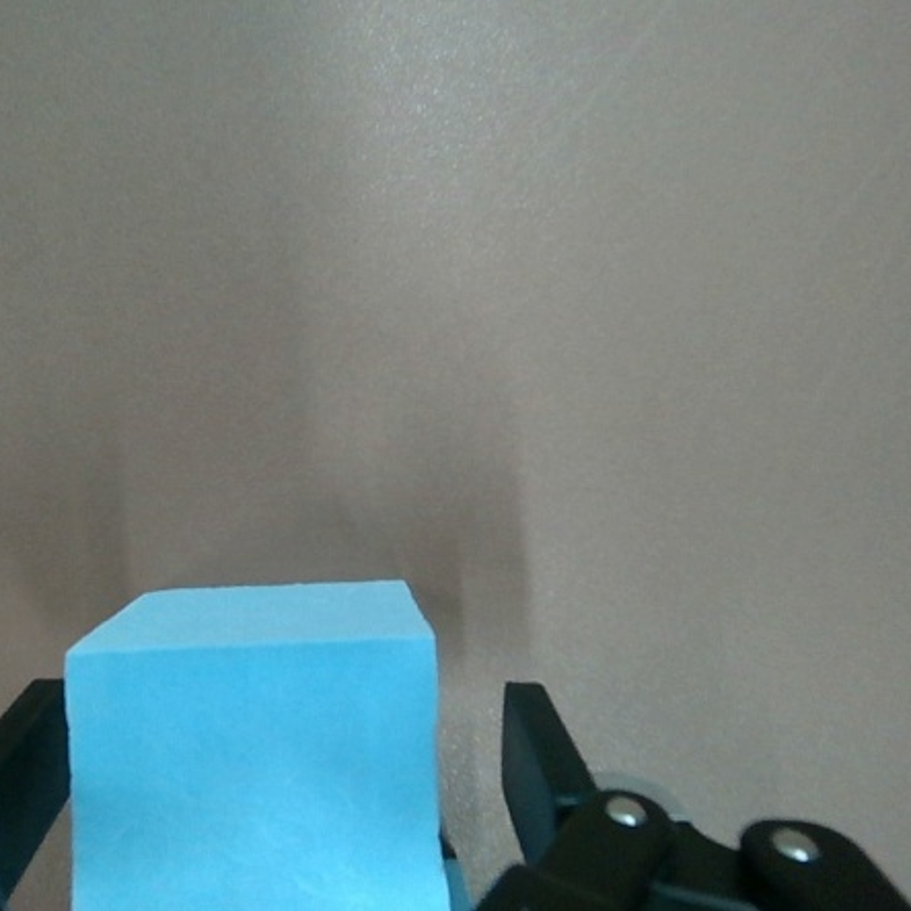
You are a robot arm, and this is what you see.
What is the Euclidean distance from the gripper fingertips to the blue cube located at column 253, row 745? It measures 5.0 cm.
